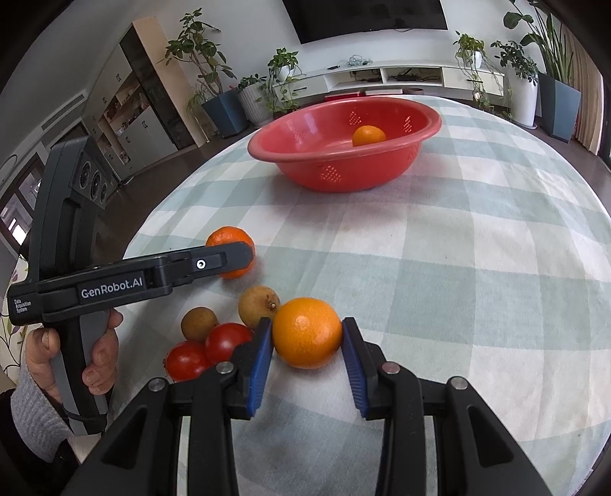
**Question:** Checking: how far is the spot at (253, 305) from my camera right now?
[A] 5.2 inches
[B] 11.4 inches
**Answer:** A

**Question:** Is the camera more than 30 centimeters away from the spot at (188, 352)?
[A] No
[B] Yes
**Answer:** A

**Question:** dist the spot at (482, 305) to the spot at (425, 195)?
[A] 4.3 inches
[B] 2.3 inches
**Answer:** A

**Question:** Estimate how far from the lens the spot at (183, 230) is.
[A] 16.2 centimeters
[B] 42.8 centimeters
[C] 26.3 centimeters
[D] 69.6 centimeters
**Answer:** C

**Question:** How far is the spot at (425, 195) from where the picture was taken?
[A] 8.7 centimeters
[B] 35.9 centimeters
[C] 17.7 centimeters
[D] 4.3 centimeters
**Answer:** C

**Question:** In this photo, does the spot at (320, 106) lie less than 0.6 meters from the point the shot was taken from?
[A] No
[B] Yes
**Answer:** B

